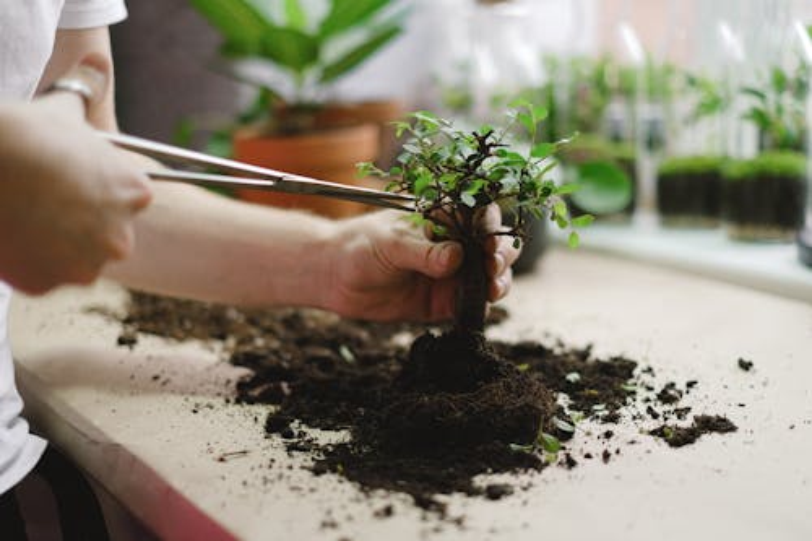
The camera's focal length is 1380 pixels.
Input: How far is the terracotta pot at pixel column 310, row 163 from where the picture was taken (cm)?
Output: 139.9 centimeters
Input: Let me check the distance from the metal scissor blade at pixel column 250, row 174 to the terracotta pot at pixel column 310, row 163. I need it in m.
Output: 0.427 meters
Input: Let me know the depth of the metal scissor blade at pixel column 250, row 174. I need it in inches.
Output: 38.3 inches
